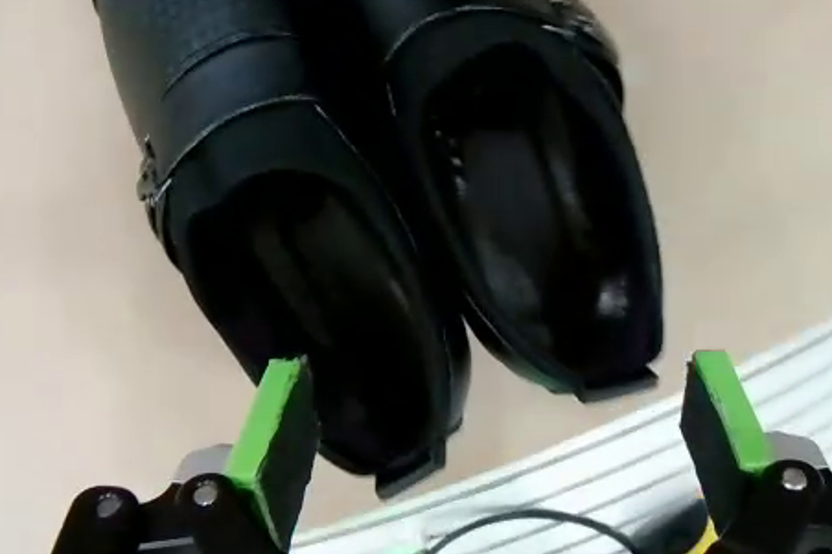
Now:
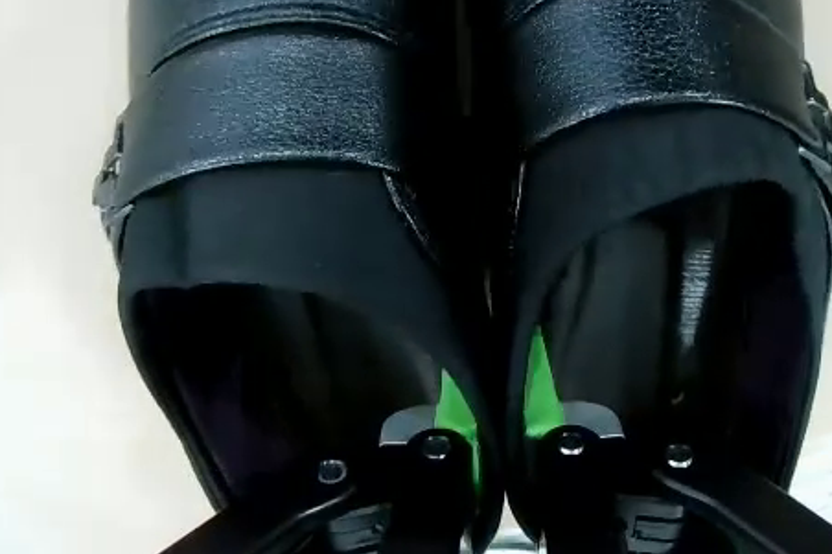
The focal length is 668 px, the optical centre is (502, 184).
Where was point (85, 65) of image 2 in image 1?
[88, 103]
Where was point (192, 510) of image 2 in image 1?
hidden
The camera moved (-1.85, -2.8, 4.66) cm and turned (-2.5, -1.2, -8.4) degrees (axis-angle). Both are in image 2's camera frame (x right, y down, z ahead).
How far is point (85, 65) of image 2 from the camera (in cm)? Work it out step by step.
In image 1: (88, 103)
Lens distortion: too large to triangulate
Depth ≈ 18.8 cm
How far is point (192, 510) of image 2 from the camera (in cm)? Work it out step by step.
In image 1: hidden, so can't triangulate
Depth ≈ 23.9 cm
